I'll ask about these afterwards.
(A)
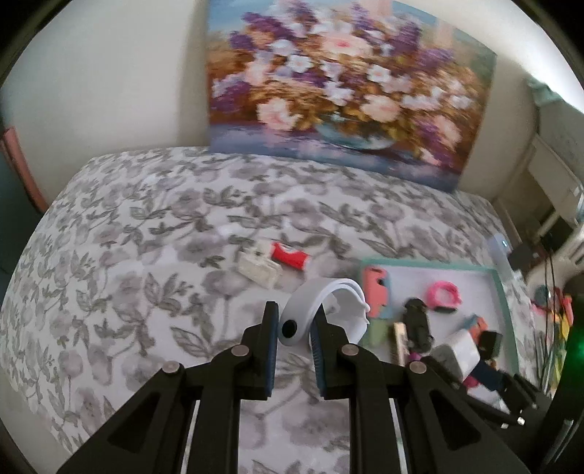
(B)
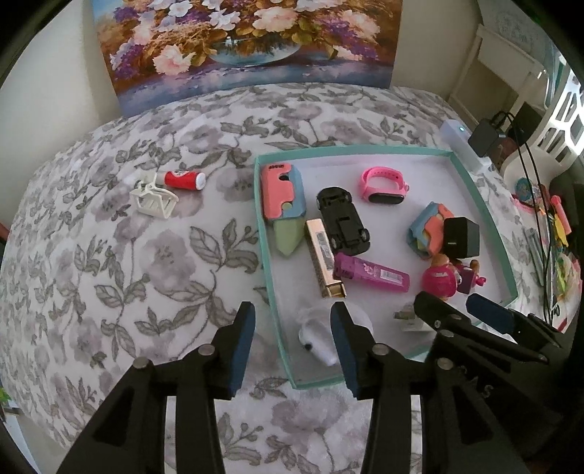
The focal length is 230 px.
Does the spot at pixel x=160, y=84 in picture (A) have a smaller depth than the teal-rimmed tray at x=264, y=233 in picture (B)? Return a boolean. False
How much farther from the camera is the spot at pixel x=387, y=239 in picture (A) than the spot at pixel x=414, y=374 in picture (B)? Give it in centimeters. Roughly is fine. 28 centimetres.
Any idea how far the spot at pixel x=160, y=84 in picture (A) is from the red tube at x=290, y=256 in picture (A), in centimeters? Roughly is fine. 55 centimetres.
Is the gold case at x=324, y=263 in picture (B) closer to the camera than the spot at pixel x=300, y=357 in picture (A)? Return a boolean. True
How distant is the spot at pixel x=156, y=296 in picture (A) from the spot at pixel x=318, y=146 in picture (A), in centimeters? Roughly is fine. 41 centimetres.
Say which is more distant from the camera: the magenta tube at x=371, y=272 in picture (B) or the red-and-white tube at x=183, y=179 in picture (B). The red-and-white tube.
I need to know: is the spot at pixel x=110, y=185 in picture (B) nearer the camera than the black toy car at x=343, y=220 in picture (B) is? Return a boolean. False
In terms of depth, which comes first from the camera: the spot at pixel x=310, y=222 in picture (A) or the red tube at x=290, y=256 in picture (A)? The red tube at x=290, y=256 in picture (A).
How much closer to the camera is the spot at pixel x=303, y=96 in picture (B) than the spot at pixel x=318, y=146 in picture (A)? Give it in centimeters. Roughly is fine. 10 centimetres.
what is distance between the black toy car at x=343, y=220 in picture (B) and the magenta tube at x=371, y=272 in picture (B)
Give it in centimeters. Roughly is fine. 6 centimetres.
